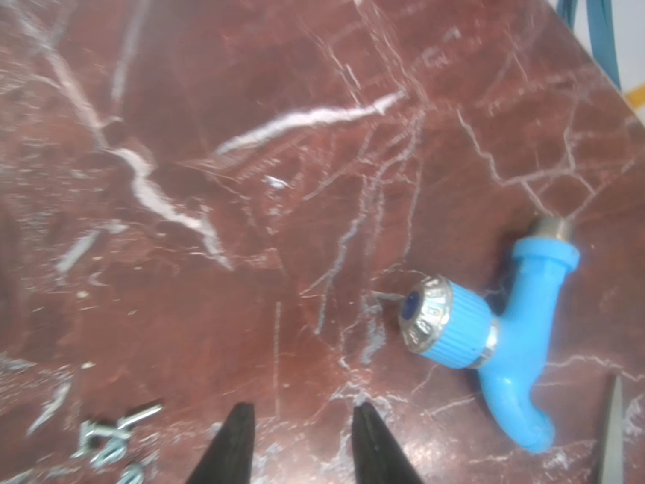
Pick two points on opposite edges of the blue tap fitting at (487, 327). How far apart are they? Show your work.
True span: about 7.4 cm
Opposite edges: (400, 315), (549, 336)
Apparent span = sqrt((549 - 400)^2 + (336 - 315)^2) = 150 px
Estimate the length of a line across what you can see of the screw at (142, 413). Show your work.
True span: about 2.7 cm
Opposite edges: (117, 425), (161, 406)
Apparent span = sqrt((161 - 117)^2 + (425 - 406)^2) = 48 px
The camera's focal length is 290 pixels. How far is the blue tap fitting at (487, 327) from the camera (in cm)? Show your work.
Depth = focal length * true span / apparent span = 290 * 7.4 / 150 = 14.3 cm
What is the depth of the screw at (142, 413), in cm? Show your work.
Depth = focal length * true span / apparent span = 290 * 2.7 / 48 = 16.3 cm
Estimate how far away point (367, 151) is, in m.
0.19
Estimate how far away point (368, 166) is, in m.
0.19
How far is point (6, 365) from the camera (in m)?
0.17
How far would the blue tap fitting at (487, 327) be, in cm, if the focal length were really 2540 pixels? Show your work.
Depth = focal length * true span / apparent span = 2540 * 7.4 / 150 = 125.3 cm
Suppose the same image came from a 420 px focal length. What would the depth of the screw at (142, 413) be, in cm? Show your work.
Depth = focal length * true span / apparent span = 420 * 2.7 / 48 = 23.6 cm
